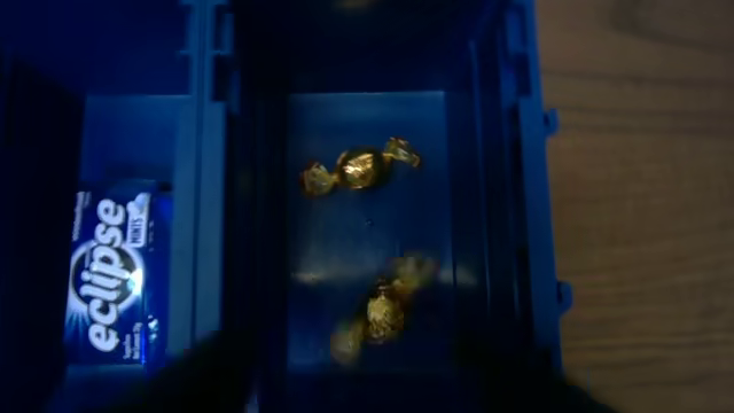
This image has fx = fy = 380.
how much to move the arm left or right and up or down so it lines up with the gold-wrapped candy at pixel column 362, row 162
0.003 metres left, 0.010 metres up
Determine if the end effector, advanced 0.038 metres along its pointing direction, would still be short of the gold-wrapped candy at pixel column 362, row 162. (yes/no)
yes
